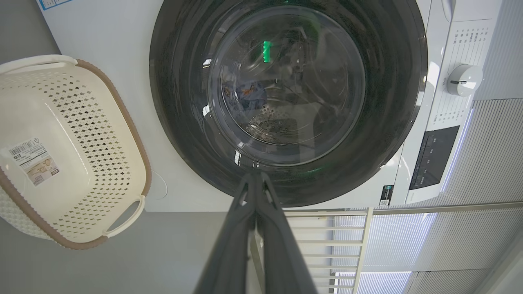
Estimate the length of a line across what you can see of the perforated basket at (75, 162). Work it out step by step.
Actual span ≈ 29.2 cm
Edge pixels: (75, 60), (75, 248)
Span in the image = 248 − 60 = 188 px
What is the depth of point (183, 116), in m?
0.37
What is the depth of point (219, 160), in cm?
41.1
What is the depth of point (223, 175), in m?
0.42
